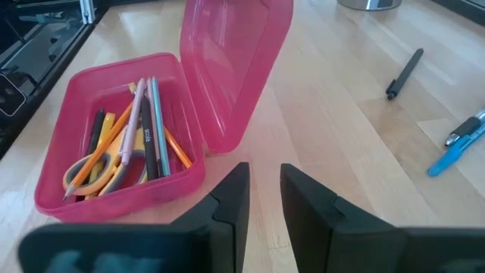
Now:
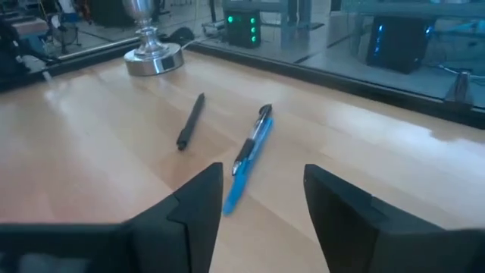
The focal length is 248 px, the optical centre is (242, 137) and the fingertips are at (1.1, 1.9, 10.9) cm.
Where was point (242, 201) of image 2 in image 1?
[449, 171]
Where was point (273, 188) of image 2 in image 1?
out of view
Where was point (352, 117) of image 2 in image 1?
out of view
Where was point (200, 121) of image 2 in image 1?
[411, 77]
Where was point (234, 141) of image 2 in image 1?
[451, 113]
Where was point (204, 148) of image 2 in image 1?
[413, 106]
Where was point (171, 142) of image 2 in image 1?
[380, 87]
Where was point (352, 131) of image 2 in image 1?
out of view
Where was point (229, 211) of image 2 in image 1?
[434, 174]
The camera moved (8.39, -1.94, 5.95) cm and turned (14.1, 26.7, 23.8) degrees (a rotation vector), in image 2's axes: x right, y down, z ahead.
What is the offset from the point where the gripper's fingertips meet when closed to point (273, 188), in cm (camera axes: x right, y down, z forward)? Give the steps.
Same point in image 1: out of view, so can't triangulate
Estimated depth ~ 23.3 cm
Right of the camera = (x - centre x) * depth / focal length = (273 - 242) * 23.3 / 248 = 2.9 cm
Down from the camera = (y - centre y) * depth / focal length = (188 - 137) * 23.3 / 248 = 4.8 cm
From the fingertips = (right, down, depth) - fingertips = (2.9, 4.8, 23.3) - (1.1, 1.9, 10.9) = (1.8, 2.9, 12.4) cm
Between the fingers? no
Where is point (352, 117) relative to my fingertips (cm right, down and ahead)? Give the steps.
Same point in image 1: out of view, so can't triangulate
Estimated depth ~ 32.4 cm
Right of the camera ~ 14.6 cm
Down from the camera ~ -2.6 cm
From the fingertips = (right, down, depth) - fingertips = (14.6, -2.6, 32.4) - (1.1, 1.9, 10.9) = (13.5, -4.5, 21.5) cm
Between the fingers? no
